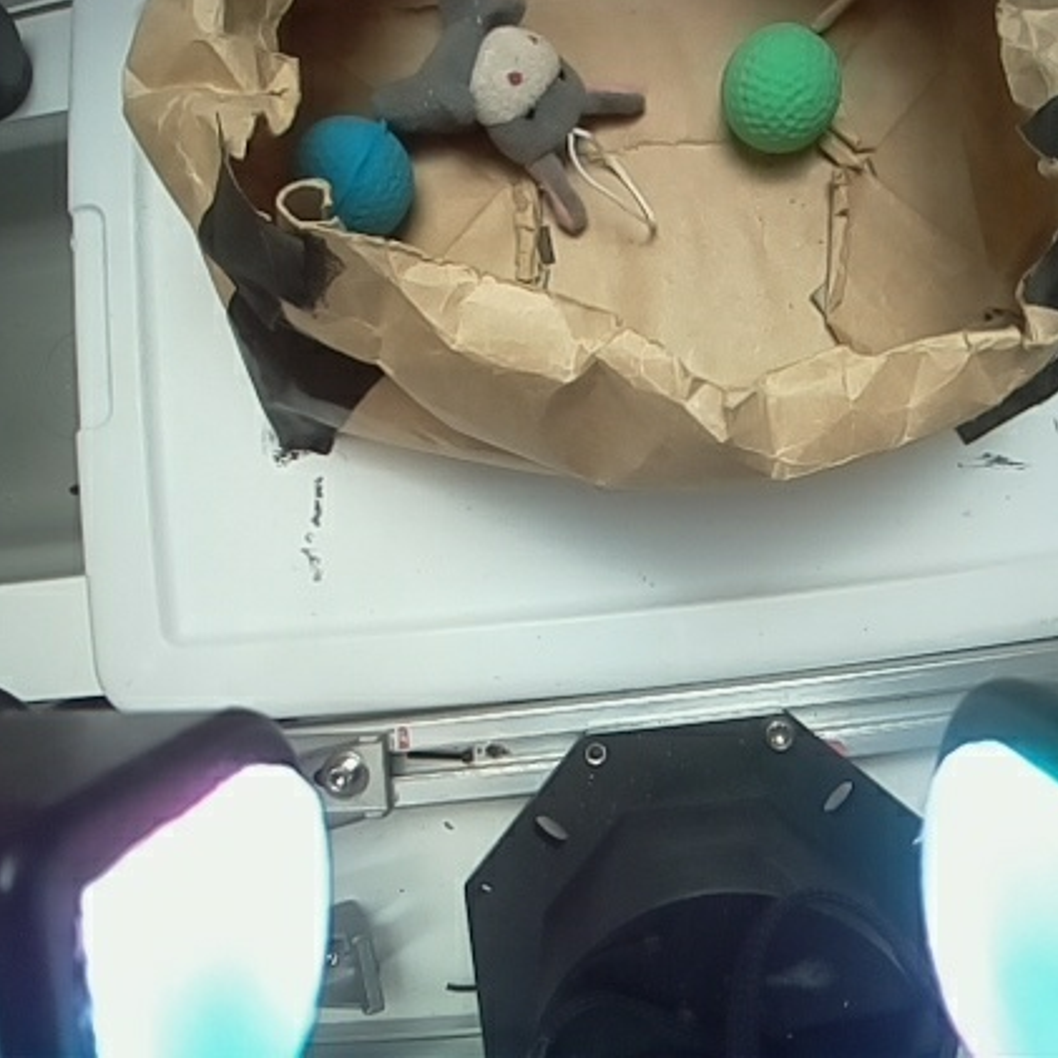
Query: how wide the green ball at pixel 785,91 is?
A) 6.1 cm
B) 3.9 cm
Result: B
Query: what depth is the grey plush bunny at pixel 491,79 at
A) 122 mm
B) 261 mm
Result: B
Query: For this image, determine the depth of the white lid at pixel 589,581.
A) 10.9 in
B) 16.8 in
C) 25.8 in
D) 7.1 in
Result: A
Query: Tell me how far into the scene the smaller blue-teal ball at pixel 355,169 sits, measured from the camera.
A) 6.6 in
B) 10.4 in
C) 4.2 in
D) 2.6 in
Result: B
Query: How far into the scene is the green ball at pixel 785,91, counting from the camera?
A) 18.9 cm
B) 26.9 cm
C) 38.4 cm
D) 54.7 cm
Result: B
